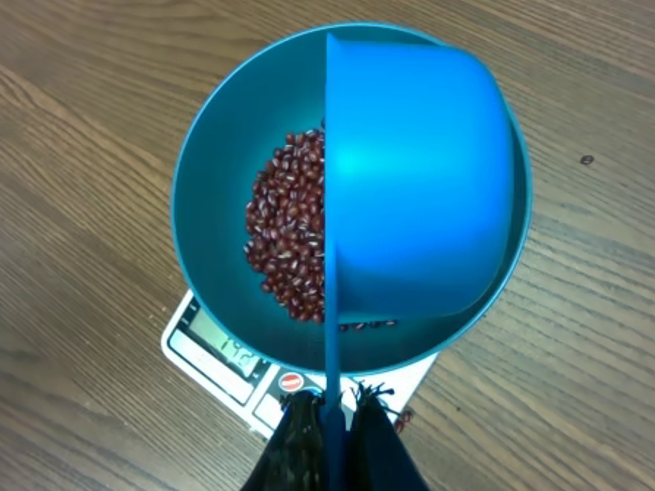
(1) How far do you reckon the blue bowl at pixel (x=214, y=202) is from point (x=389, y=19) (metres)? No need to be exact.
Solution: 0.19 m.
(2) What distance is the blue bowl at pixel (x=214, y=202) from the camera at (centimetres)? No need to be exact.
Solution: 26 cm.
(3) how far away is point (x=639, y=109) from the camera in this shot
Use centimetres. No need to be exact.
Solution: 29 cm.
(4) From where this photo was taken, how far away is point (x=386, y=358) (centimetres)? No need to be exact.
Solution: 22 cm.
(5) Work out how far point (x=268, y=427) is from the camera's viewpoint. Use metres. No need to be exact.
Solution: 0.29 m.
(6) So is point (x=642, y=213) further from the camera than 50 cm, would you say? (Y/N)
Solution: N.
